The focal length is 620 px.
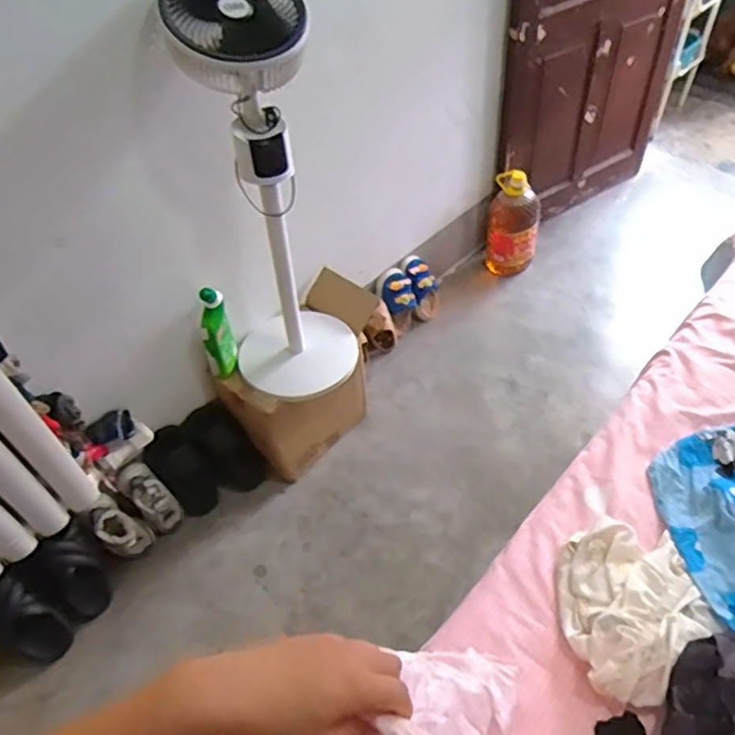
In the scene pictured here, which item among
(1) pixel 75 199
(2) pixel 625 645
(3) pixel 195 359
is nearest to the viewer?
(2) pixel 625 645

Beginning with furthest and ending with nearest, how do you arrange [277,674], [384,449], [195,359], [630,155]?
[630,155]
[384,449]
[195,359]
[277,674]

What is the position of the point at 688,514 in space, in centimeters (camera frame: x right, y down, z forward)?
(49.1, 22.6, 90.3)

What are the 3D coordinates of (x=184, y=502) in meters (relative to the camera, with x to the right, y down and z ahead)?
(-0.455, 0.343, 1.590)

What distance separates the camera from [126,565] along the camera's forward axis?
5.099 ft

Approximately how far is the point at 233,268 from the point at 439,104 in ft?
2.878

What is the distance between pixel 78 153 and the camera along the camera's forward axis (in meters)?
1.006

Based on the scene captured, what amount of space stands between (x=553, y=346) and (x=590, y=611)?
1.237 meters

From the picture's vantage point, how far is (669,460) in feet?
3.236

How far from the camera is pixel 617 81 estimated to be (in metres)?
2.261

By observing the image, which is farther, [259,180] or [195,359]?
[195,359]

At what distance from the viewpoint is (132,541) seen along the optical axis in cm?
148.6

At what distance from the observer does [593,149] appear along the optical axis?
7.917 ft

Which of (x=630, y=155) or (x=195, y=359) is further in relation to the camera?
(x=630, y=155)

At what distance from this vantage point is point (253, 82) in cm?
103.6

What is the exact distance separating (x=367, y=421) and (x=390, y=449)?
0.376ft

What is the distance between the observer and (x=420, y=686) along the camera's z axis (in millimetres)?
620

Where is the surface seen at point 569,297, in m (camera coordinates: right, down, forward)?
(0.718, -0.244, 2.159)

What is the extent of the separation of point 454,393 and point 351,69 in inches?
36.22

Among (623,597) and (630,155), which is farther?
(630,155)

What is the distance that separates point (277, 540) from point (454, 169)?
4.007 feet

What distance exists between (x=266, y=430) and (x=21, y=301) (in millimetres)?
578

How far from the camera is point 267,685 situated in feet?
1.231
